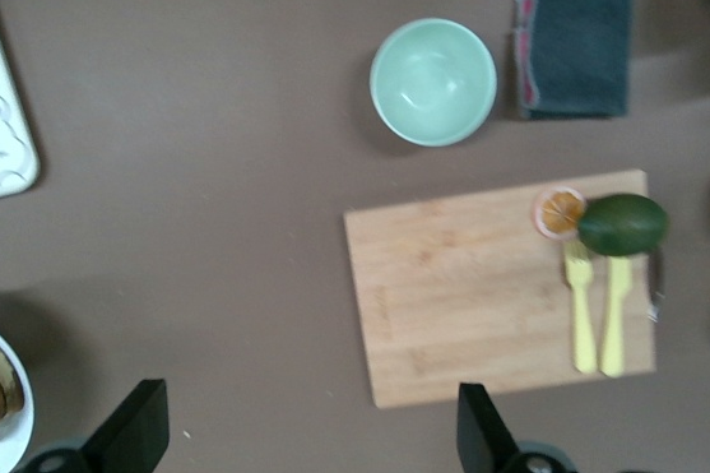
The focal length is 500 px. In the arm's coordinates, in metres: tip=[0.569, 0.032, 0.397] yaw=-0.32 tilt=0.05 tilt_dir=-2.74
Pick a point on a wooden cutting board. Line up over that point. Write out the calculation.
Wooden cutting board: at (464, 295)
Going straight down, the gripper lands at: (349, 217)
Offset right in the picture ≈ 0.129 m
Offset up in the picture ≈ -0.091 m
Picture right, in the arm's axes = (cos(yaw), sin(yaw)) = (cos(-0.32), sin(-0.32)) = (0.949, -0.315)
Picture up, in the arm's axes = (-sin(yaw), cos(yaw)) = (0.315, 0.949)
Move = offset right × picture right + offset up × picture up = 0.129 × (0.949, -0.315) + (-0.091) × (0.315, 0.949) = (0.094, -0.127) m
New position = tip + move = (0.569, 0.032) + (0.094, -0.127) = (0.663, -0.095) m
Distance to move = √(0.094² + (-0.127)²) = 0.158 m
Lined up before moving (within 0.02 m)? 0.158 ≥ 0.02, so no
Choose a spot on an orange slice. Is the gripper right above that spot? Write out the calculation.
Orange slice: at (560, 205)
Going straight down, the gripper lands at: (349, 217)
Offset right in the picture ≈ 0.229 m
Offset up in the picture ≈ 0.012 m
Picture right, in the arm's axes = (cos(yaw), sin(yaw)) = (cos(-0.32), sin(-0.32)) = (0.949, -0.315)
Picture up, in the arm's axes = (-sin(yaw), cos(yaw)) = (0.315, 0.949)
Move = offset right × picture right + offset up × picture up = 0.229 × (0.949, -0.315) + 0.012 × (0.315, 0.949) = (0.221, -0.061) m
New position = tip + move = (0.569, 0.032) + (0.221, -0.061) = (0.790, -0.029) m
Distance to move = √(0.221² + (-0.061)²) = 0.229 m
Lined up (within 0.02 m)? 0.229 ≥ 0.02, so no
